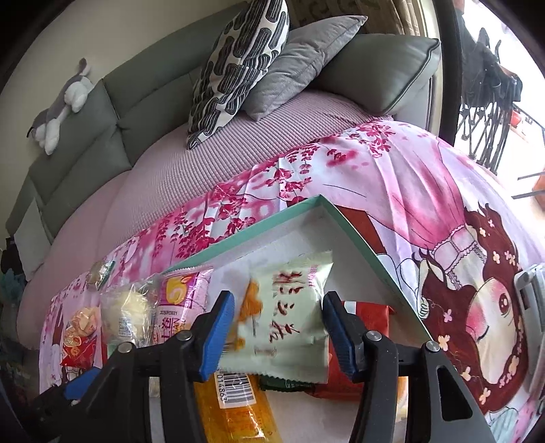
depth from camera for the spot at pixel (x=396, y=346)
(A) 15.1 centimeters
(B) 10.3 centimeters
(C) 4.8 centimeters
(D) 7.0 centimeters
D
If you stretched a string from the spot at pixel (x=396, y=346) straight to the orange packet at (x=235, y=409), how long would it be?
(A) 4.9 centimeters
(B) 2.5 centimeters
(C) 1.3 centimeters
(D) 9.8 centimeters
D
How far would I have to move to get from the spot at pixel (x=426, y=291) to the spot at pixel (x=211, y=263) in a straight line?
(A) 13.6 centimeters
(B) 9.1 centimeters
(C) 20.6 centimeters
C
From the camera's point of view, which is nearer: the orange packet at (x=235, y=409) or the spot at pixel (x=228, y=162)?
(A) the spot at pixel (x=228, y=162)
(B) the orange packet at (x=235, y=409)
B
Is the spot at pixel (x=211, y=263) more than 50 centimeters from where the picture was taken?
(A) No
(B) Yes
A
